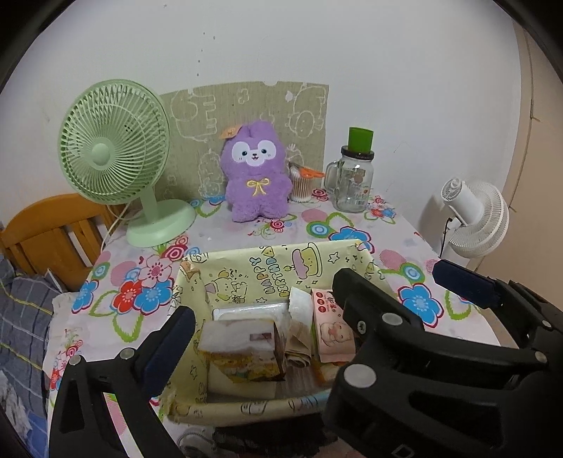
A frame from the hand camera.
- Give the 3D coordinates of the green fan relative to the camera origin, in cm, with the axis convention x right, y up, z forward.
= (-24.0, 15.8, 20.6)
- Where would the purple plush be in the camera's coordinate system (x right, y up, z forward)? Give x, y, z in cm.
= (-4.8, 11.5, 41.3)
- With axes x right, y up, z forward, give the vector in cm that goes from the camera to the yellow cartoon tissue pack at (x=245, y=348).
= (-2.4, -6.4, 12.2)
